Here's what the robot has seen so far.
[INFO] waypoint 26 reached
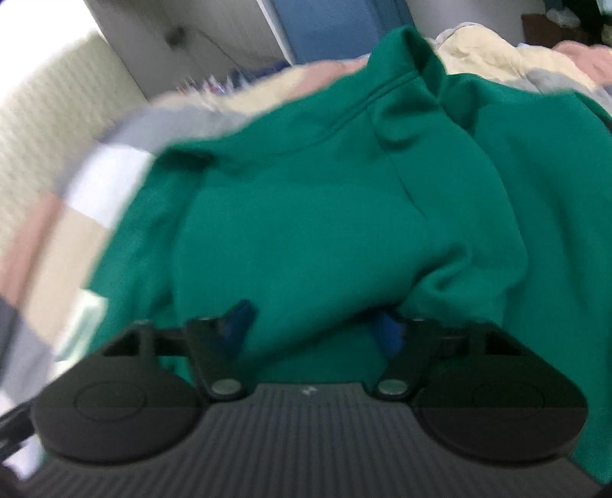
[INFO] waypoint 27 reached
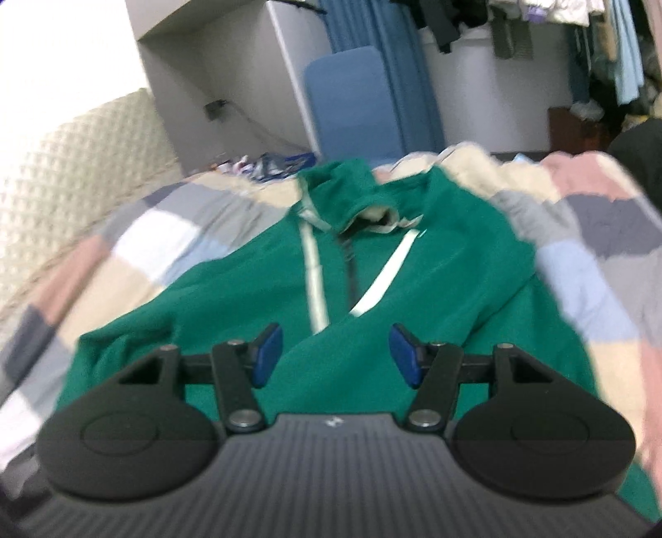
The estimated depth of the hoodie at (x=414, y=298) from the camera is 347 mm.
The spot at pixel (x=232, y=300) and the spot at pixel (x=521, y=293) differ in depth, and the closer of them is the spot at pixel (x=521, y=293).
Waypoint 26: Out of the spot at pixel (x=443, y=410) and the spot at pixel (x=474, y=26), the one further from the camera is the spot at pixel (x=474, y=26).
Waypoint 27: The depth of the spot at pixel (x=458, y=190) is 444 mm.
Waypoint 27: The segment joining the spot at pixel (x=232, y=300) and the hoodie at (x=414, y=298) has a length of 259 mm.
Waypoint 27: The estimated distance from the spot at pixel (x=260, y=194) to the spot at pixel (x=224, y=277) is 391 mm.
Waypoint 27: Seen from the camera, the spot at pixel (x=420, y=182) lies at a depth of 529 mm.
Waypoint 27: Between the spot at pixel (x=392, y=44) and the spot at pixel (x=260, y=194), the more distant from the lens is the spot at pixel (x=392, y=44).
